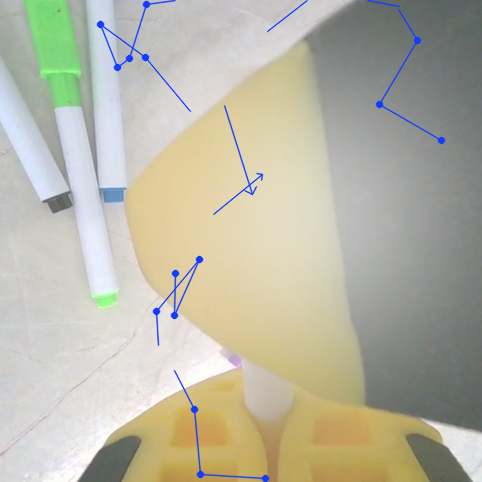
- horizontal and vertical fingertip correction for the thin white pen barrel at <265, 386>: Left 0.1 cm, then up 2.1 cm
